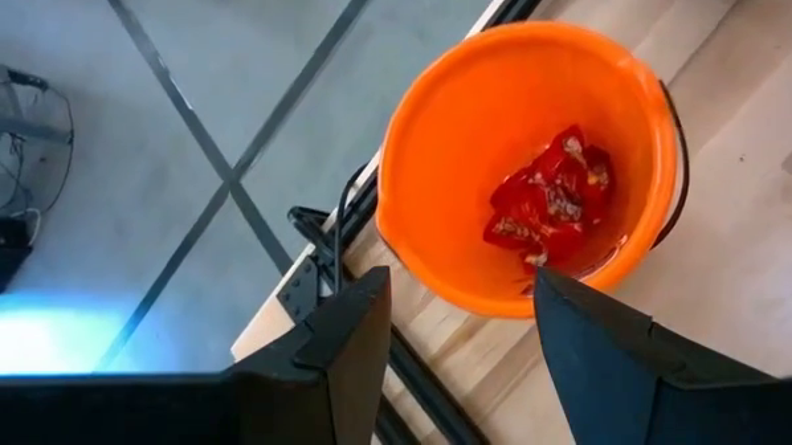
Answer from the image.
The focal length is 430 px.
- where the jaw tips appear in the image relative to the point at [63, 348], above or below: Above.
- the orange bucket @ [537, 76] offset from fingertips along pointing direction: 0.19 m.
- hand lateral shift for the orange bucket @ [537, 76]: 0.06 m right.
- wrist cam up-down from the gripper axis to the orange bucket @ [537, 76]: 0.04 m up.
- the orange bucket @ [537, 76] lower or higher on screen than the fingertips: Higher.
